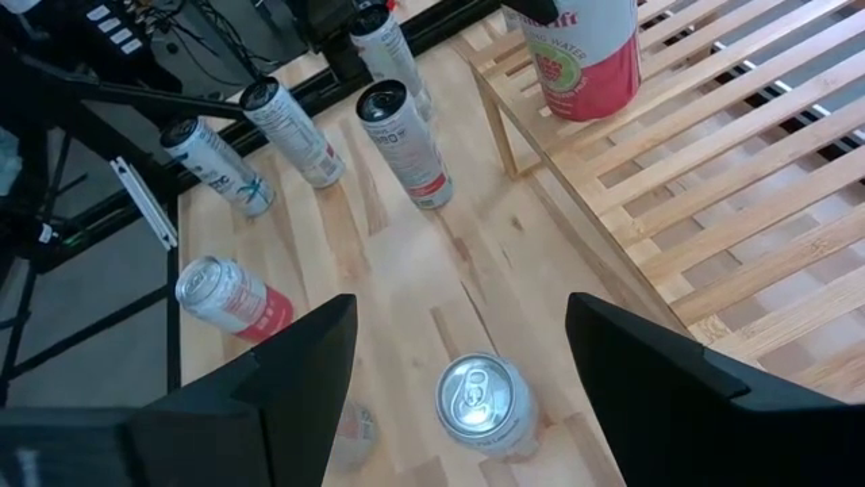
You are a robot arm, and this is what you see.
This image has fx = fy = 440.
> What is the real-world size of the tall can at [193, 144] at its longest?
Probably 15.8 centimeters.
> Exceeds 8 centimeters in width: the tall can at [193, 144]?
No
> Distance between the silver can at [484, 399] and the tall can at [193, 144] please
Just about 44.9 centimeters.
